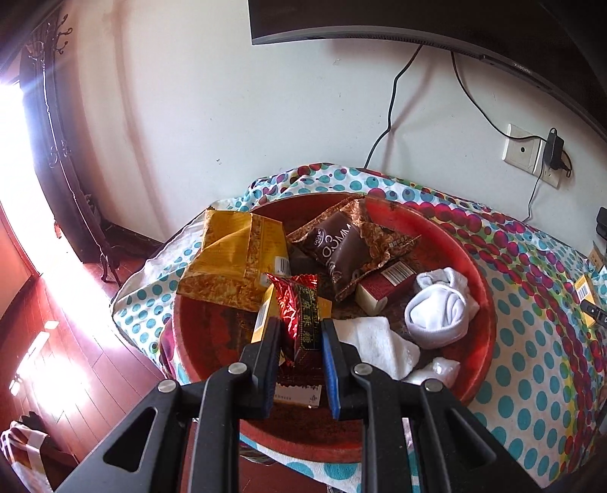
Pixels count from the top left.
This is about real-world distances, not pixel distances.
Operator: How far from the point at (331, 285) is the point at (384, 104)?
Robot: 39.0 cm
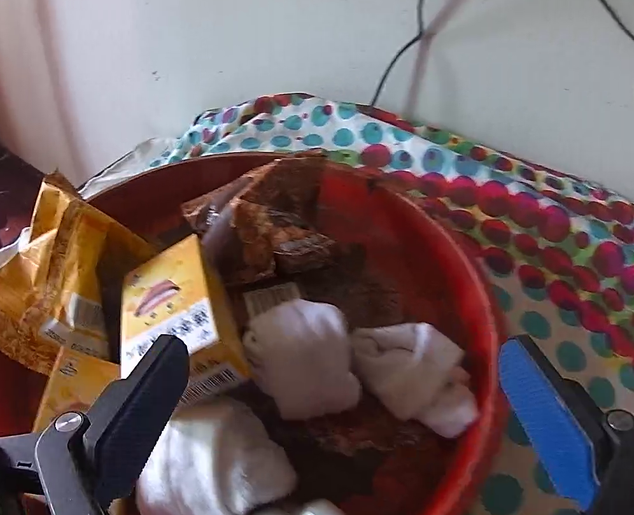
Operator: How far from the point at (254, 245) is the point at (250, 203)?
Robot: 2.7 cm
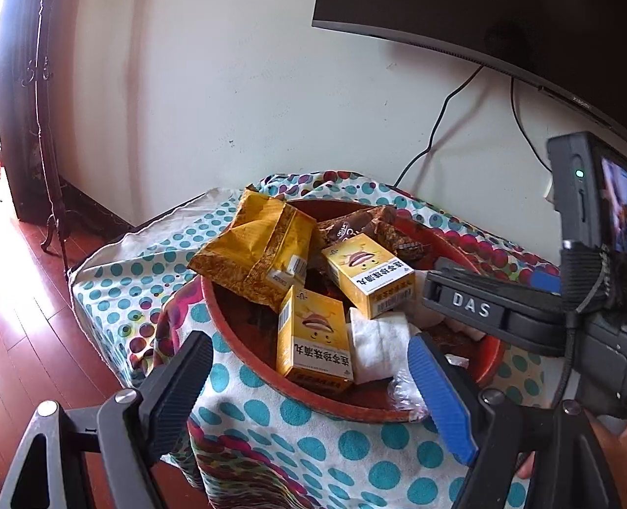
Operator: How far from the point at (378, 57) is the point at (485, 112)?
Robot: 23.1 cm
